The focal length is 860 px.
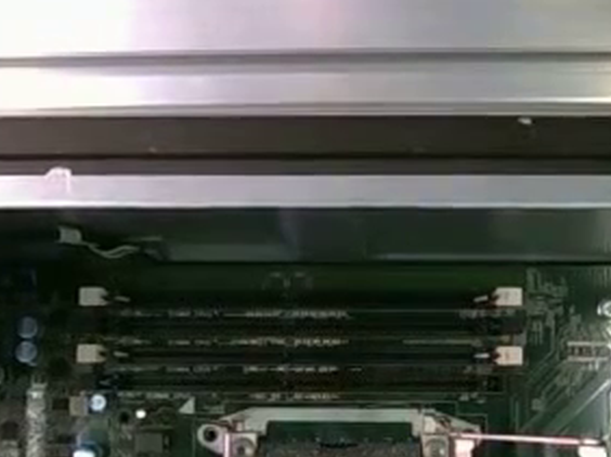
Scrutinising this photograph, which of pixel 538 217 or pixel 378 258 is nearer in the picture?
pixel 538 217

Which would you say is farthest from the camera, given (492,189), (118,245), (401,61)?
(401,61)

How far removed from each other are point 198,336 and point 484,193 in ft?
0.552

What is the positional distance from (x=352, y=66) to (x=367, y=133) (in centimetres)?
18.7

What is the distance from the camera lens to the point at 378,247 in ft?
0.967

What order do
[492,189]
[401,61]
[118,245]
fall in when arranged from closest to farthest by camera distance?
[492,189], [118,245], [401,61]

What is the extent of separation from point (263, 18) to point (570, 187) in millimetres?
214

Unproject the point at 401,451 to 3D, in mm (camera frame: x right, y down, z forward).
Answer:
(35, 80, 304)

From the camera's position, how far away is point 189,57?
0.356 metres

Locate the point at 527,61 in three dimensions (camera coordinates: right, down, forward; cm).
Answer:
(8.9, -6.6, 35.1)

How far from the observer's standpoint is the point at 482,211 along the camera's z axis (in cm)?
17.6

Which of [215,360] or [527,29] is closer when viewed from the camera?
[215,360]

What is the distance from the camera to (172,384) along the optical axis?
313mm

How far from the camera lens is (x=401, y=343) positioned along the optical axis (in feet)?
1.022

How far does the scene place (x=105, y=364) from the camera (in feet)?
0.985

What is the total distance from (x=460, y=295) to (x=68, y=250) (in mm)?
140

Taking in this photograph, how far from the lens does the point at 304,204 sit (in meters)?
0.172

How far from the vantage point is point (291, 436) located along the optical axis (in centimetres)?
30.7

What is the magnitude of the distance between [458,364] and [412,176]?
0.504 feet

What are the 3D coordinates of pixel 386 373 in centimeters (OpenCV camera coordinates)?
(3.0, 5.3, 31.0)

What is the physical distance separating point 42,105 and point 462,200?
23.3cm

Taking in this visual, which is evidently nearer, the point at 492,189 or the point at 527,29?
the point at 492,189

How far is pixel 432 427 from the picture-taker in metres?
0.305
